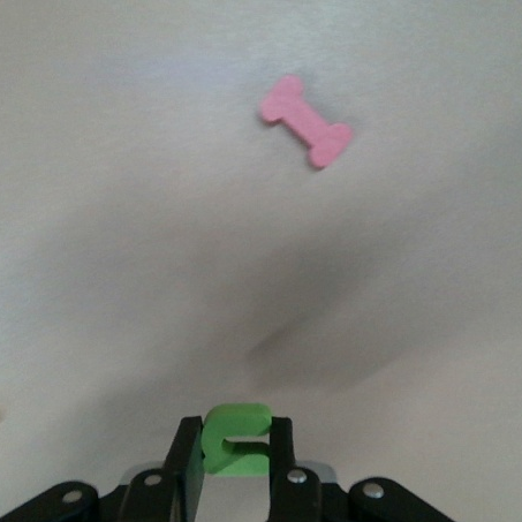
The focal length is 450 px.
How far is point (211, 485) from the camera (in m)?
0.200
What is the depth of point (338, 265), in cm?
17.3
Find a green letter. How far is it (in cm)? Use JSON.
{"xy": [217, 433], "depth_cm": 14.3}
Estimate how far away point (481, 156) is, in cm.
16.2
